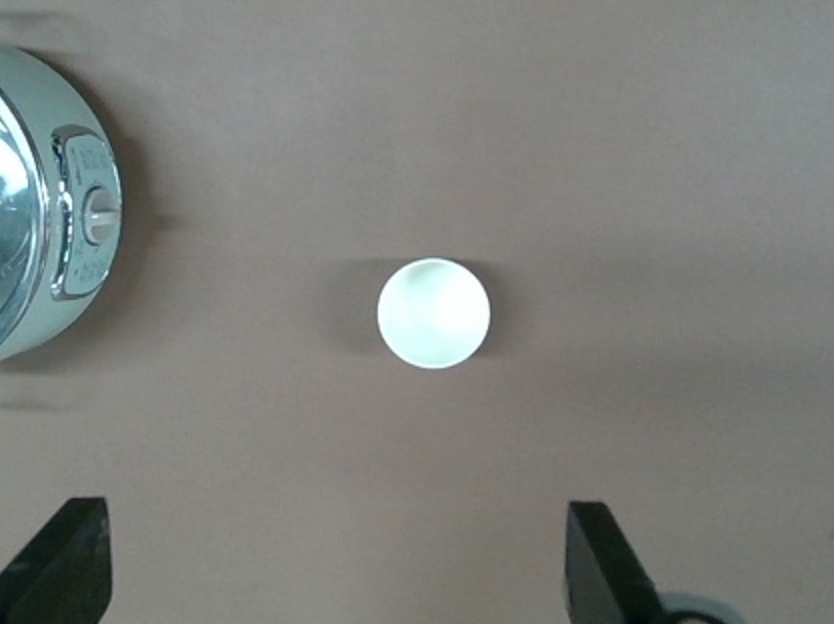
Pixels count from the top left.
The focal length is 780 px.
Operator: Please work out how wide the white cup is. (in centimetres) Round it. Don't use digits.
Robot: Eight centimetres
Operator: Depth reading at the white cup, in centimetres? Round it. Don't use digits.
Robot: Fifty-four centimetres
